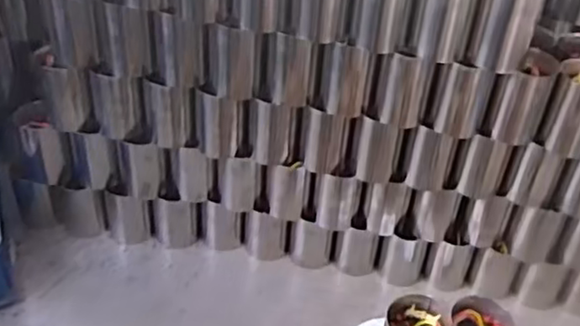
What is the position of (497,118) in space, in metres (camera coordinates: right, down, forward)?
(0.329, -0.070, 0.984)

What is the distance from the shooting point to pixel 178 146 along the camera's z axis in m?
1.14

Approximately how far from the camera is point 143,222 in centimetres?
125.6

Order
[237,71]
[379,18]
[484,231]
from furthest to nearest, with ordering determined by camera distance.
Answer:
[484,231]
[237,71]
[379,18]

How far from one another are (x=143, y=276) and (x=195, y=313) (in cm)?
14.2

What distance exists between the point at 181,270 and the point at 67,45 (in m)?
0.46

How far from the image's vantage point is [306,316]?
1.21 metres

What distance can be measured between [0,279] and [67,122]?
27.8 centimetres

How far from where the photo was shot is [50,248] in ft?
4.12

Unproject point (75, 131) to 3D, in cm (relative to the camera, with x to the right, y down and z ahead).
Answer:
(-37.0, -5.6, 114.9)

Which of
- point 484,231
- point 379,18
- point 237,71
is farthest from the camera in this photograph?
point 484,231

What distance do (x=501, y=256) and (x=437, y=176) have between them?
0.25 metres

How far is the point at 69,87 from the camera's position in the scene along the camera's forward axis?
1101mm

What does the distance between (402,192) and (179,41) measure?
0.46 meters

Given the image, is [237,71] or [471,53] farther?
[237,71]

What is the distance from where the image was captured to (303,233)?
48.33 inches

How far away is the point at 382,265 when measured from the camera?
1236mm

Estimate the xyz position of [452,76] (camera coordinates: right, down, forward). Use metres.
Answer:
(0.247, -0.130, 0.941)

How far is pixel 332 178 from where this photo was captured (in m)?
1.13

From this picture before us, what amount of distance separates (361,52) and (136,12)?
35.3cm

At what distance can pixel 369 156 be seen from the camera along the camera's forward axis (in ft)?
3.53

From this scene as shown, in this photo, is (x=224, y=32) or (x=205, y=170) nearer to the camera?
(x=224, y=32)
